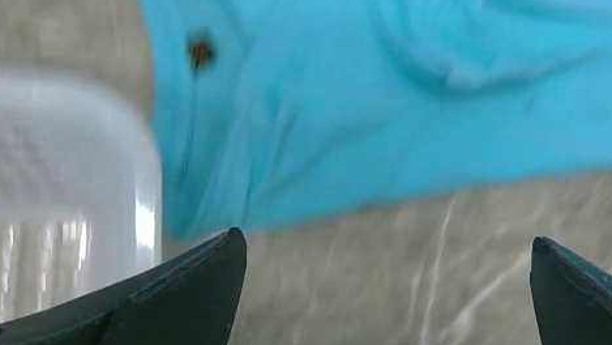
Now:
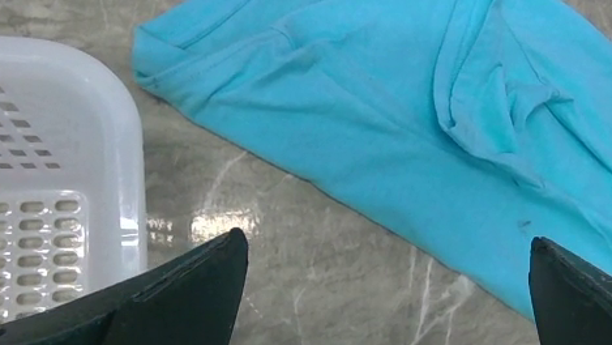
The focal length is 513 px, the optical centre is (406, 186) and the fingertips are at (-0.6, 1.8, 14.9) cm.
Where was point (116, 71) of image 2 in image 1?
[132, 100]
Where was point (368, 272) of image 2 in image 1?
[368, 312]
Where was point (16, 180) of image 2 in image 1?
[18, 202]
